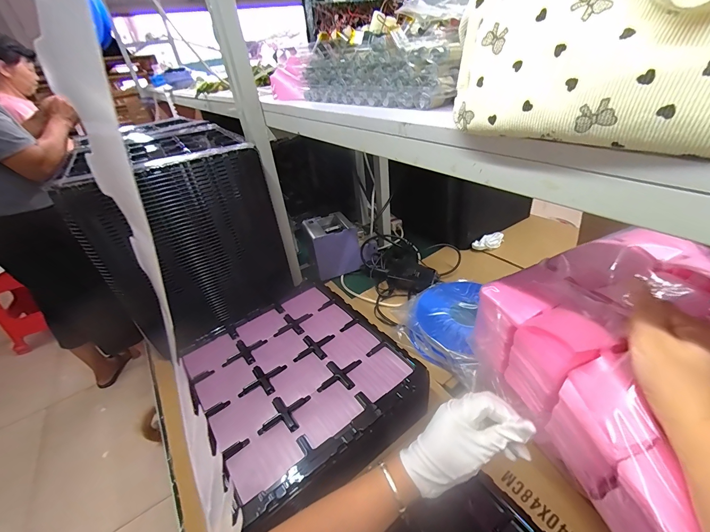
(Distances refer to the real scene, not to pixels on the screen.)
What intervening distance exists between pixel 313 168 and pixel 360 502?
1146mm

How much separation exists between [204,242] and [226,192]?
12.7 centimetres

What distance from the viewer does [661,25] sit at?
0.554 feet

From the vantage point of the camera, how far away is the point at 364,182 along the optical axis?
109.3 centimetres

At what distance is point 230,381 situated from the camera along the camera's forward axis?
21.69 inches

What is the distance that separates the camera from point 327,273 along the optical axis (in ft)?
2.97

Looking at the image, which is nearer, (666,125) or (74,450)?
(666,125)

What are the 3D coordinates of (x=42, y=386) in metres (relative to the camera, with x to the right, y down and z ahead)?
(-1.523, 0.590, 1.560)

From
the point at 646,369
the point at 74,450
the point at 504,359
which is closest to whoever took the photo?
the point at 646,369

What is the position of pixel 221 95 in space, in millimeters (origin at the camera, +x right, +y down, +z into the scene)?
(-459, -585, 1098)

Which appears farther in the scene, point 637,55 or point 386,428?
point 386,428

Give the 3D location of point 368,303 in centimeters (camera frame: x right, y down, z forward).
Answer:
(3.4, 9.4, 80.1)

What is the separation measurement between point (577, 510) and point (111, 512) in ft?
4.82

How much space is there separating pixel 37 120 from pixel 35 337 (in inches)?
46.75

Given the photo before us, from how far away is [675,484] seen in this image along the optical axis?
25.8 centimetres

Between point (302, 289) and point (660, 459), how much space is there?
0.60 m

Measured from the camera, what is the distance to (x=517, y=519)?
1.342 ft

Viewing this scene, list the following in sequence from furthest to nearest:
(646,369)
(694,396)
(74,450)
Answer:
(74,450) → (646,369) → (694,396)

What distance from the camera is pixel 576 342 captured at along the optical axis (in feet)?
1.03

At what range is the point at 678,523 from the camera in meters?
0.25

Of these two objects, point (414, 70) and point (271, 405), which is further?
point (271, 405)

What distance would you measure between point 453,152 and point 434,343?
0.40 meters

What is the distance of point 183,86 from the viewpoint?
1.48 m
